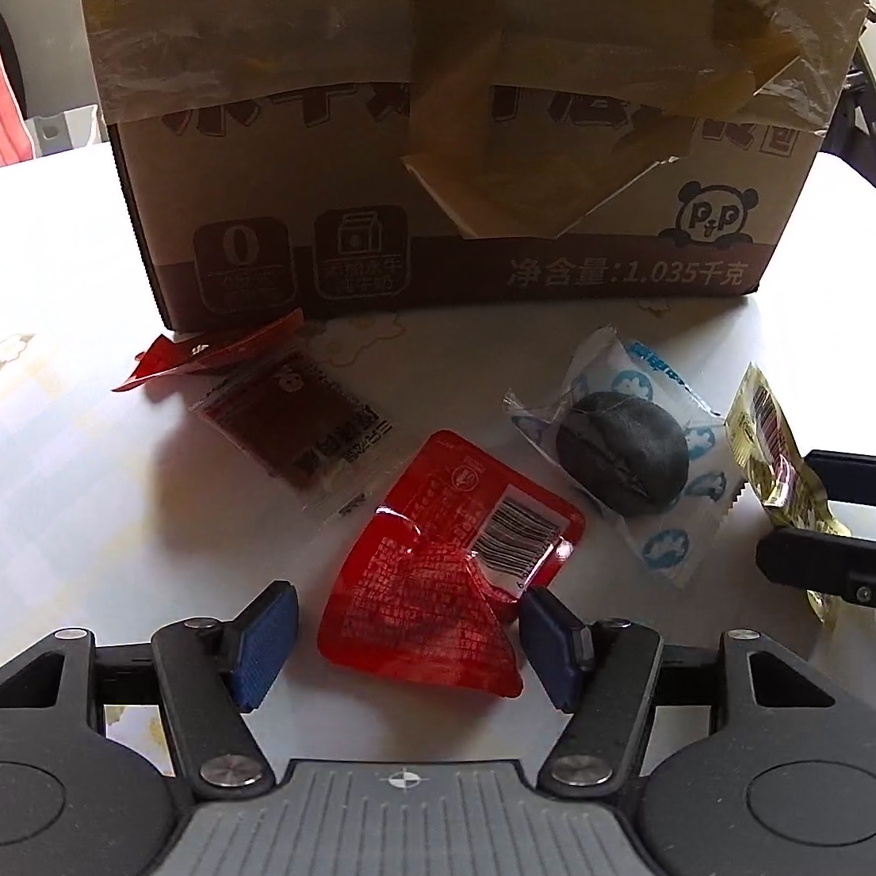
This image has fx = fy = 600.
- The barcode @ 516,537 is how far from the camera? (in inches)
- Maybe 6.8 in.
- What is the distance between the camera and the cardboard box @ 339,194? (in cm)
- Maybe 19.3 cm.
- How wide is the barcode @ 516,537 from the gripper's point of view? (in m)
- About 0.020 m across.
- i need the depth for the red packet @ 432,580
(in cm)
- Its depth is about 15.8 cm.
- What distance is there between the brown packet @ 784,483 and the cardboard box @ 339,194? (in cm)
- Roughly 17.9 cm.
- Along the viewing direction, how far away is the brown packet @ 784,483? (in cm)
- 16.5 cm from the camera.
